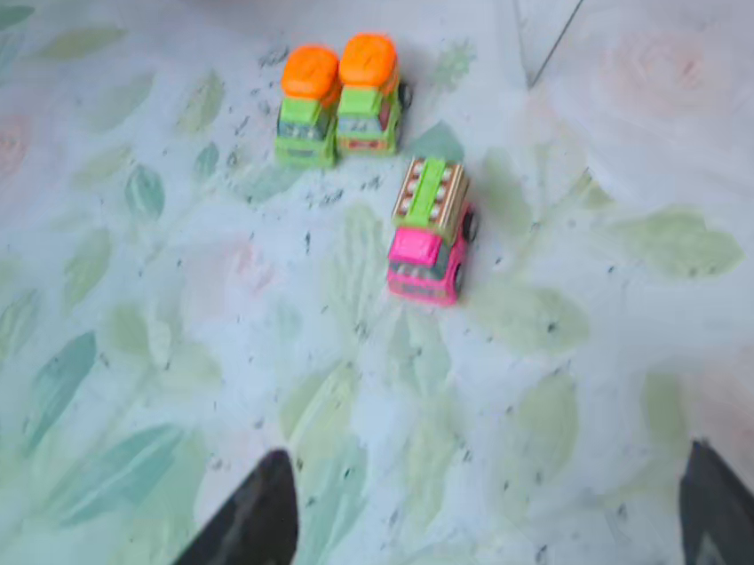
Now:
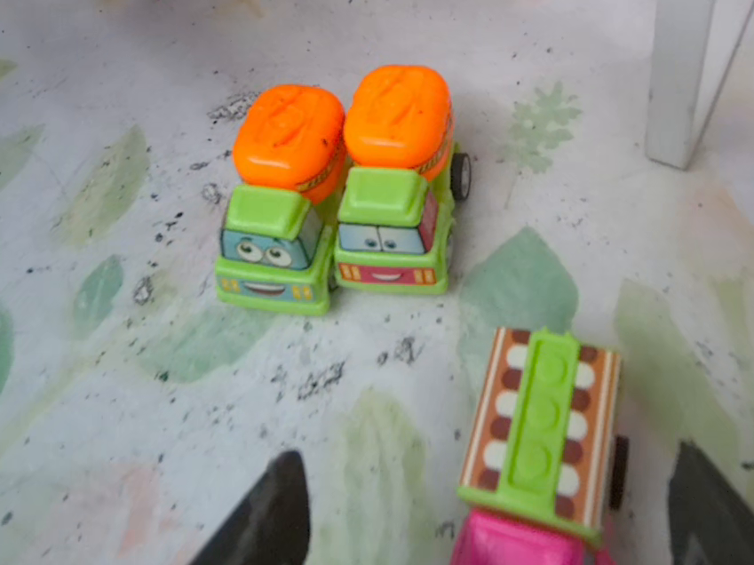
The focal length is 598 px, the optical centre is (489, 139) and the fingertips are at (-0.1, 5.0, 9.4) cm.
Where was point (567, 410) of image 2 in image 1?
[437, 187]
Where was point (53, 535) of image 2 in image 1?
[204, 269]
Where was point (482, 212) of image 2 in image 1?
[417, 113]
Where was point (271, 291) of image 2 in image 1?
[304, 153]
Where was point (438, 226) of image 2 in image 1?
[390, 118]
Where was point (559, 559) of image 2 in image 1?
[430, 240]
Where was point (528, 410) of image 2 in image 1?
[421, 188]
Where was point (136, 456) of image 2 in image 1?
[239, 235]
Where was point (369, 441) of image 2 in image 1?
[356, 223]
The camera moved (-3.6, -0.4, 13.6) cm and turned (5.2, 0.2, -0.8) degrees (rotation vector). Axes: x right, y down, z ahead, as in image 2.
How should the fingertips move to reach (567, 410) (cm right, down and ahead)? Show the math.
In image 1: (437, 187)
Lens distortion: small
Corrected for the turn = (437, 187) rotated by (-5.2, -0.2, 0.8) degrees = (433, 241)
Shift in y = 241 - 410 = -169 px
Pixels from centre = 241 - 139 = 102 px
Depth = (focal length × move down - pixels from centre × move ahead) / shift = (598 × (-0.4) - 102 × 13.6) / (-169) = (-239.2 - 1387.2) / (-169) = -1626.4 / (-169) = 9.6 cm
Right of the camera ≈ 1.3 cm
Down from the camera ≈ 4.1 cm
Offset = (right, down, depth) - fingertips = (1.3, 4.1, 9.6) - (-0.1, 5.0, 9.4) = (1.4, -0.9, 0.2) cm
Between the fingers? maybe
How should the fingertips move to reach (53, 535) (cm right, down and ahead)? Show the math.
In image 1: (204, 269)
Lens distortion: small
Corrected for the turn = (204, 269) rotated by (-5.2, -0.2, 0.8) degrees = (192, 323)
Shift in y = 323 - 535 = -212 px
Pixels from centre = 323 - 139 = 184 px
Depth = (focal length × move down - pixels from centre × move ahead) / shift = (598 × (-0.4) - 184 × 13.6) / (-212) = (-239.2 - 2502.4) / (-212) = -2741.6 / (-212) = 12.9 cm
Right of the camera ≈ -9.4 cm
Down from the camera ≈ 8.0 cm
Offset = (right, down, depth) - fingertips = (-9.4, 8.0, 12.9) - (-0.1, 5.0, 9.4) = (-9.3, 3.0, 3.5) cm
Between the fingers? no
